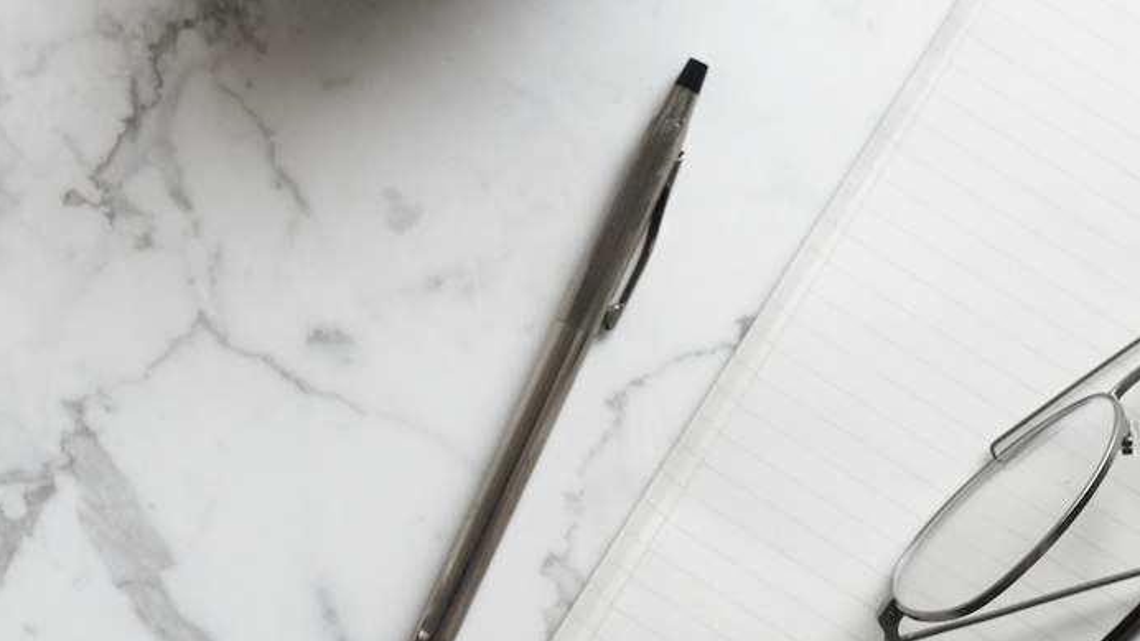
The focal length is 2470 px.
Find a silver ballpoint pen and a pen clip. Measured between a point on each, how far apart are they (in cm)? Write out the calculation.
Silver ballpoint pen: at (552, 379), depth ~ 44.8 cm
Pen clip: at (641, 251), depth ~ 45.2 cm
Difference across the image ~ 2.8 cm
Depth difference = 45.2 - 44.8 = 0.4 cm
Straight-line distance = sqrt(difference across the image**2 + depth difference**2) = sqrt(2.8**2 + 0.4**2) = 2.8 cm
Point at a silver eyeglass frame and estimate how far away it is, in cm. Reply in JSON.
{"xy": [1121, 442], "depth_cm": 44.6}
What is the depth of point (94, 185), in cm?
45.1
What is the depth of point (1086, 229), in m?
0.456
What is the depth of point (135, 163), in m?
0.451
